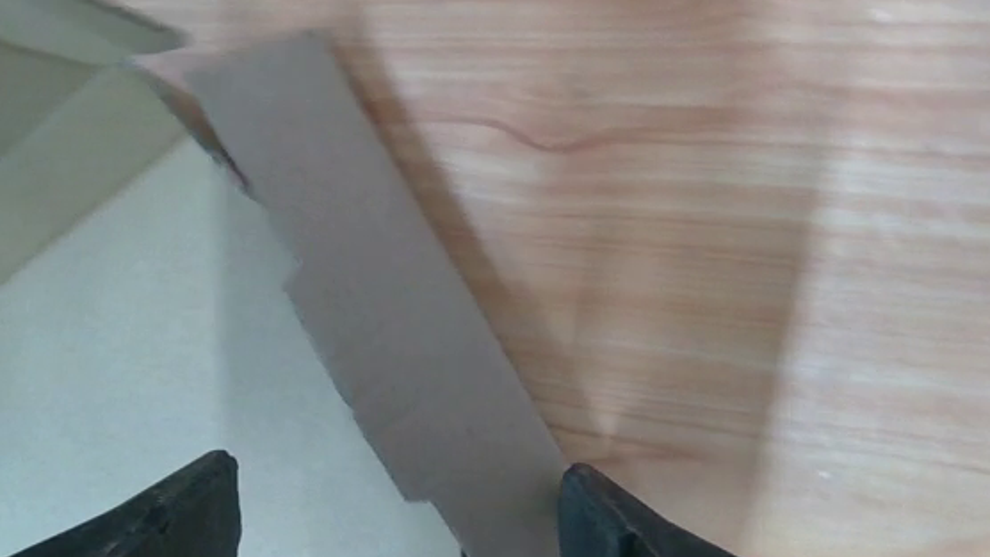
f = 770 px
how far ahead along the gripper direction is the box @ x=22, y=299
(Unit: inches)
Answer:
2.4 inches
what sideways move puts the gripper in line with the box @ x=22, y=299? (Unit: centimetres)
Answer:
left: 9.9 centimetres
